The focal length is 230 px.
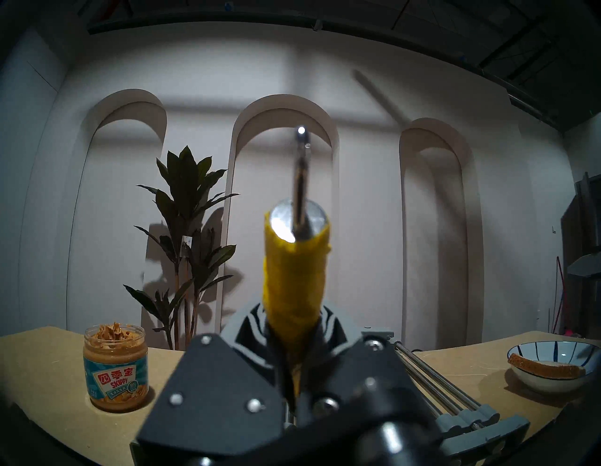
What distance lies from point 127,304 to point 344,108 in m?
2.223

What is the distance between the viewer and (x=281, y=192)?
1780 mm

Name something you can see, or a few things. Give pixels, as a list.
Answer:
- knife (294, 273)

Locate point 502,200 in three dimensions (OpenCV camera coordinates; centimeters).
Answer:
(188.0, -28.3, 180.1)

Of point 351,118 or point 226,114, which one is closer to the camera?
point 226,114

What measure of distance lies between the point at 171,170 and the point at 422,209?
6.281 feet

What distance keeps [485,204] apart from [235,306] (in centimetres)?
222.4

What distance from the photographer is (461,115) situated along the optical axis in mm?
1885

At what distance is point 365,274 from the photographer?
157.7cm

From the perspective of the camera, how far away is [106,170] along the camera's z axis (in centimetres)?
163.8

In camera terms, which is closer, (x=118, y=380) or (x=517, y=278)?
(x=118, y=380)

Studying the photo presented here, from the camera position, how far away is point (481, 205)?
1.762m

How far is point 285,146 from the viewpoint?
1.834 m

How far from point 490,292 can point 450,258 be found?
435mm

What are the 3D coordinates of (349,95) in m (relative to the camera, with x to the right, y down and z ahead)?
(0.438, -1.099, 1.757)

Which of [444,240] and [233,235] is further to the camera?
[444,240]

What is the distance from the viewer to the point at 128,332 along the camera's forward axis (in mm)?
258

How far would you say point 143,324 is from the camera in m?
1.358
